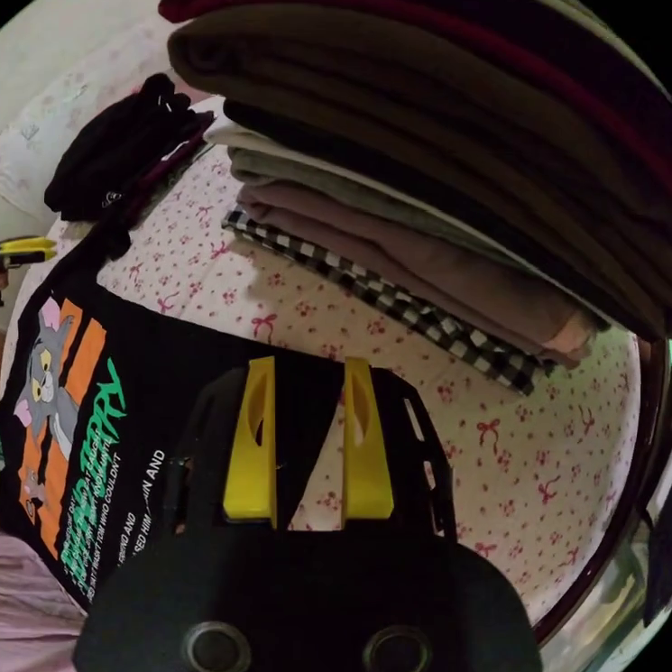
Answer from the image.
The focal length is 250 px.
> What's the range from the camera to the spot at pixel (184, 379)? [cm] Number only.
22.4
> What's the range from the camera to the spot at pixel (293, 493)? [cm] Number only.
18.9
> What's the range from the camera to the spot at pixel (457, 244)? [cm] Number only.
17.0
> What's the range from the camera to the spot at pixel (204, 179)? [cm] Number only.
34.6
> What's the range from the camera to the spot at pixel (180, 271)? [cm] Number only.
28.2
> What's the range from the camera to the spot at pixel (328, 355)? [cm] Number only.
23.5
